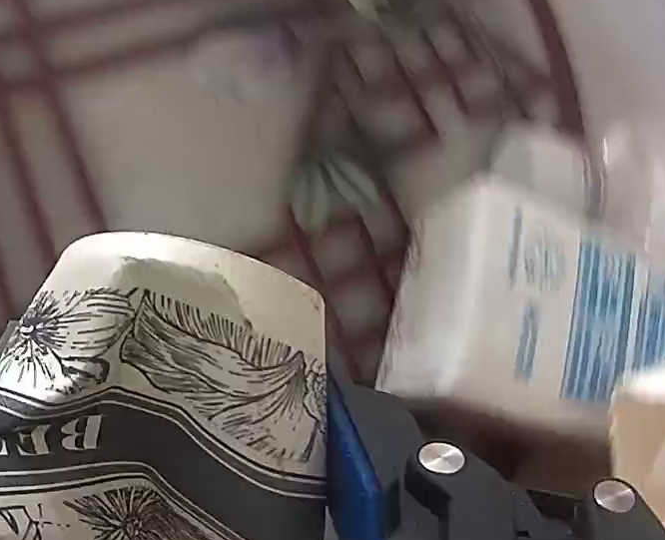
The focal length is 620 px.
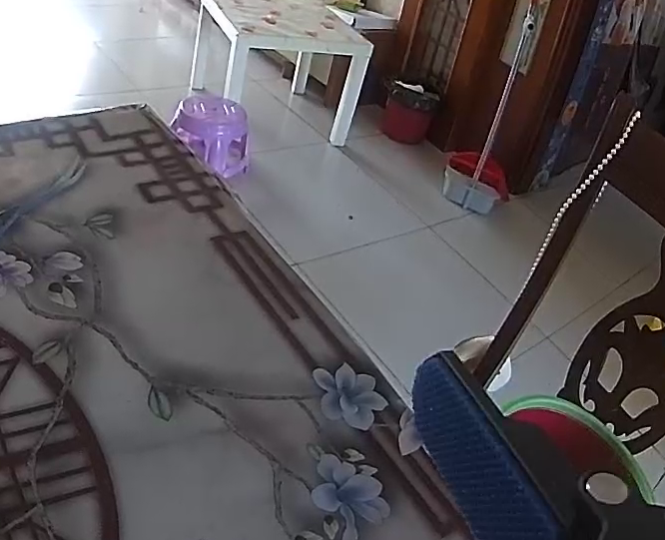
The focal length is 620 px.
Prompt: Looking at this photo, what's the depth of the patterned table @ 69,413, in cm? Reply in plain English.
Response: The range from the camera to the patterned table @ 69,413 is 39.1 cm.

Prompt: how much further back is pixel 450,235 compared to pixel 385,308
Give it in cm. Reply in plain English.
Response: With pixel 385,308 set to zero depth, pixel 450,235 sits at 38.0 cm.

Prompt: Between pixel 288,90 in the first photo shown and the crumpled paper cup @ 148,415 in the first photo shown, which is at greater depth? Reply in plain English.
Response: Between pixel 288,90 in the first photo shown and the crumpled paper cup @ 148,415 in the first photo shown, the more distant from the lens is pixel 288,90 in the first photo shown.

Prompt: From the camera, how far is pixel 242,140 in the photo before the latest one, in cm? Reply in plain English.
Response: The camera sees pixel 242,140 in the photo before the latest one at a depth of 15.7 cm.

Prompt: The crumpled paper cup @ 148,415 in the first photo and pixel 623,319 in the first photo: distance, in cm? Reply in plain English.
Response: Going straight from the crumpled paper cup @ 148,415 in the first photo to pixel 623,319 in the first photo covers 12.1 cm.

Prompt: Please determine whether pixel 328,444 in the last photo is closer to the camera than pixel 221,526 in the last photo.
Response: no

